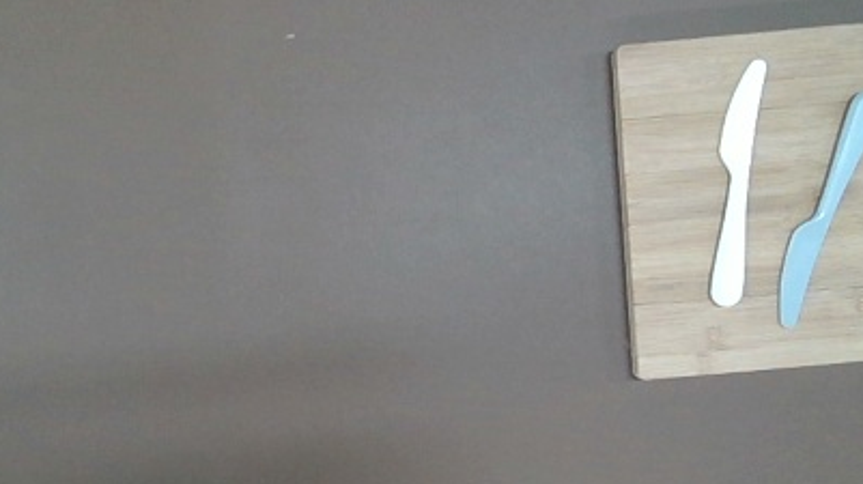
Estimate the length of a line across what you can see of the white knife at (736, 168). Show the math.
Real span ≈ 16.8 cm
Edges: (722, 306), (747, 66)
Span in the image = √((747 - 722)² + (306 - 66)²) = 241 px
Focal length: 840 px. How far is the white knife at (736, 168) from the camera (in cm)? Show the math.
Distance from the camera = focal length · real span / span in the image = 840 · 16.8 / 241 = 58.6 cm
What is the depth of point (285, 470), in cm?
62.4
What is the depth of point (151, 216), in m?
0.61
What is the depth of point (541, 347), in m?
0.61
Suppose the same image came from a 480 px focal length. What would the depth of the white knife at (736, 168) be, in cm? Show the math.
Distance from the camera = focal length · real span / span in the image = 480 · 16.8 / 241 = 33.5 cm
